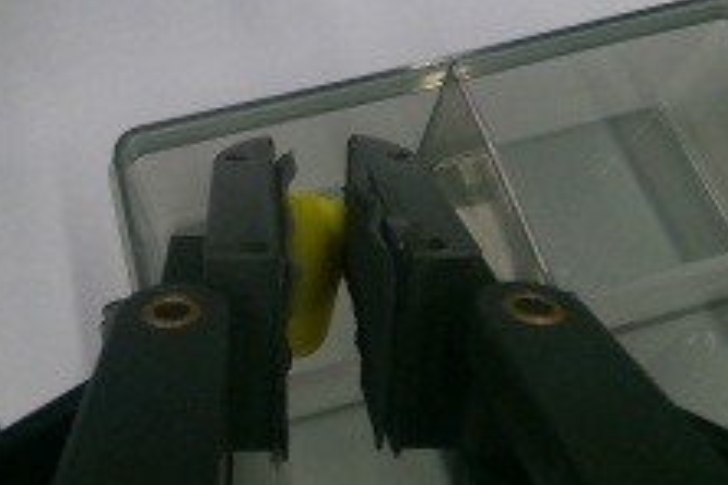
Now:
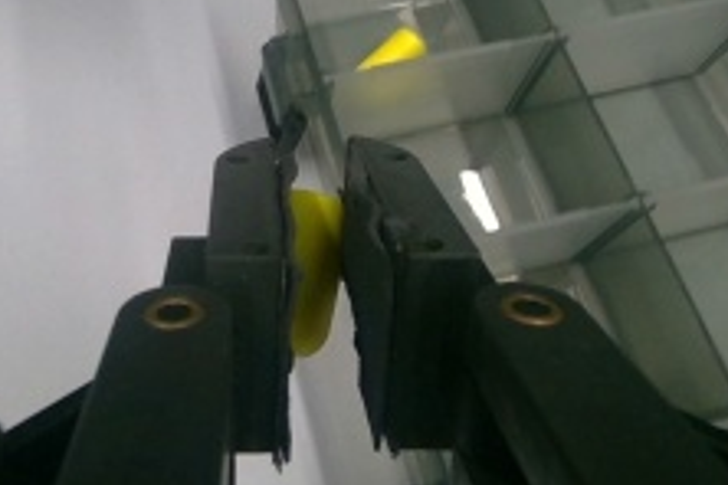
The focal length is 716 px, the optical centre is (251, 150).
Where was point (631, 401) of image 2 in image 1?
on the gripper
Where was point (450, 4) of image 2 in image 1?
hidden
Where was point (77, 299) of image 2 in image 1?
out of view
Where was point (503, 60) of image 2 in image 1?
hidden
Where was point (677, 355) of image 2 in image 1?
out of view
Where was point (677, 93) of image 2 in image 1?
out of view
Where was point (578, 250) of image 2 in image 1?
out of view
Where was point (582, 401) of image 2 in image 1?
on the gripper
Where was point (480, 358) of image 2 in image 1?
on the gripper
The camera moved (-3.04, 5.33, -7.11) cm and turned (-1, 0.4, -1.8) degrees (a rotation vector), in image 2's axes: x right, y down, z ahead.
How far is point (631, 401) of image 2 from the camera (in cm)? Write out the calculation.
In image 1: it moves with the camera, so can't triangulate
Depth ≈ 5.5 cm
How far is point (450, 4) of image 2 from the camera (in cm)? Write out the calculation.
In image 1: hidden, so can't triangulate
Depth ≈ 23.8 cm
